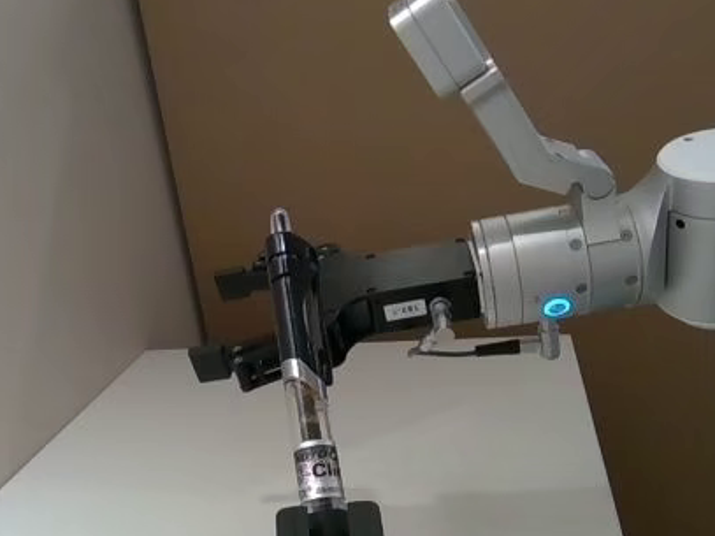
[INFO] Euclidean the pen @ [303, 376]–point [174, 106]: 29.2 inches
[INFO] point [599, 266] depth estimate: 13.9 inches
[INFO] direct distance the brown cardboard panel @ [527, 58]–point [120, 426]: 21.9 inches
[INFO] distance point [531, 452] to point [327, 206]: 15.7 inches
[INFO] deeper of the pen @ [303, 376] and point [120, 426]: point [120, 426]
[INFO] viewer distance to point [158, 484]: 22.4 inches
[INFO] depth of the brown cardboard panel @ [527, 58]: 28.8 inches
